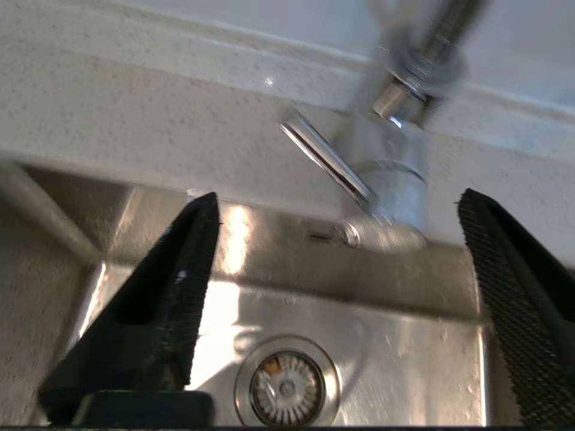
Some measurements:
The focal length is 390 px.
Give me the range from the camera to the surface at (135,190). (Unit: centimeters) 32 cm
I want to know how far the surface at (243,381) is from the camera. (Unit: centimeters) 45 cm
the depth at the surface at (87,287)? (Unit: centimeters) 45 cm
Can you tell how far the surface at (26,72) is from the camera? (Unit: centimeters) 33 cm
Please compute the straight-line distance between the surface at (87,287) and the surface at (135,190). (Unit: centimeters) 19 cm
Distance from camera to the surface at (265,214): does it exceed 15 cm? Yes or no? yes
